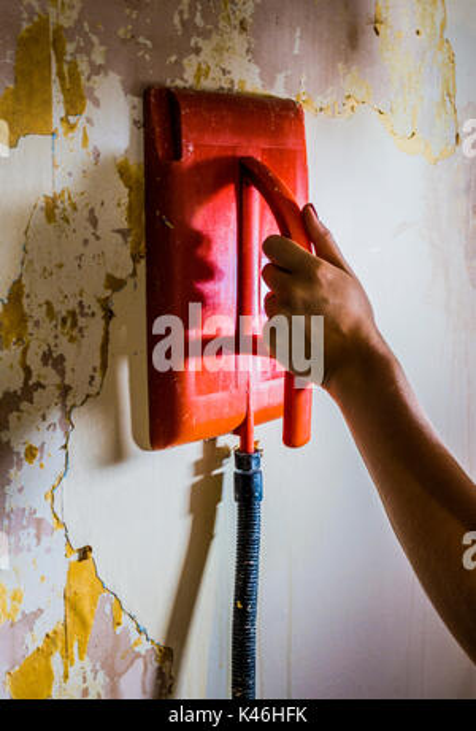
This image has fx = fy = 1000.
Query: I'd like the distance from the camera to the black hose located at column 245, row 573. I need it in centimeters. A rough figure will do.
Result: 83 cm.
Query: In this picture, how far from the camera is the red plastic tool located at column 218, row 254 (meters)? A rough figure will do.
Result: 0.79 m.
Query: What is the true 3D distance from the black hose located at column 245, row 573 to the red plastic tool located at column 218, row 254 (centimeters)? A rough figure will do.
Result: 27 cm.
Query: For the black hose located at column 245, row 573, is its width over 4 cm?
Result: No.
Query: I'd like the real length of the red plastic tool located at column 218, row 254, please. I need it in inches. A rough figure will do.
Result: 11 in.
